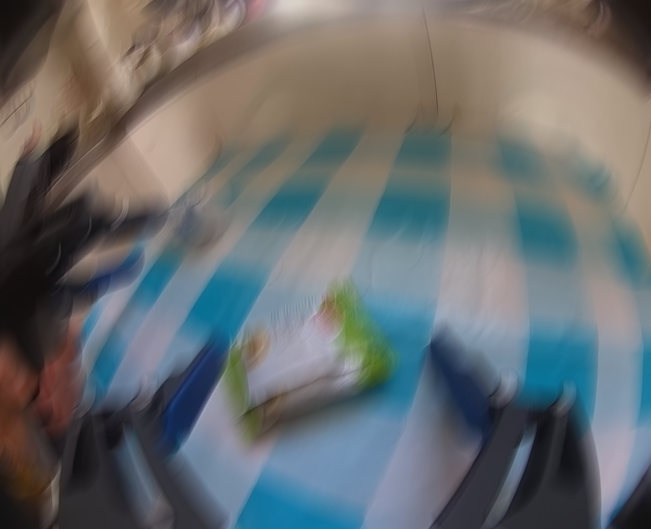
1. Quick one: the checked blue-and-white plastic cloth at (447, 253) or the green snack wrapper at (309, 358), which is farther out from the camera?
checked blue-and-white plastic cloth
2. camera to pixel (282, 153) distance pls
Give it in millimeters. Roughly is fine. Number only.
314
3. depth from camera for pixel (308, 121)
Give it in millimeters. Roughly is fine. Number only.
350
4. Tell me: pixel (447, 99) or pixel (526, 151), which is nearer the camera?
pixel (526, 151)
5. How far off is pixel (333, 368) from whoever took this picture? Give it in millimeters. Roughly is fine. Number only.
102
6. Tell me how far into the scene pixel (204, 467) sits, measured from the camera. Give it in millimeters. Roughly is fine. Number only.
95
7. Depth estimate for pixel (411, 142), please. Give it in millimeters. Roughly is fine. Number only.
255
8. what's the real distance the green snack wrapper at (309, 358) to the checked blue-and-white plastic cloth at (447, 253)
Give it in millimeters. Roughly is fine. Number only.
108
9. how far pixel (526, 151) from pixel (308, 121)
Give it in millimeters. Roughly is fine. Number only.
320
